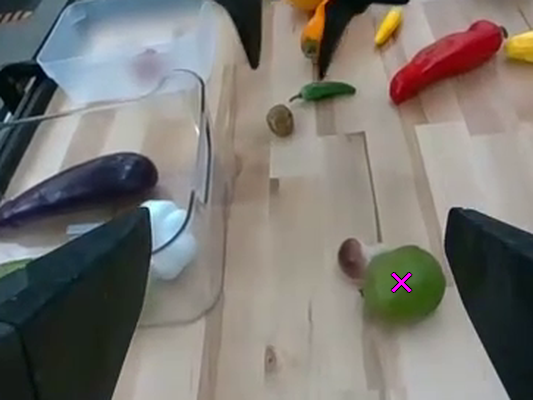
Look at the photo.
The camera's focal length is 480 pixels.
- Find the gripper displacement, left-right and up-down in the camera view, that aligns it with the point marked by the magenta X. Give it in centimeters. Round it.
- 8 cm right, then 12 cm down.
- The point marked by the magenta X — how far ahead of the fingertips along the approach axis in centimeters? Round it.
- 15 cm.
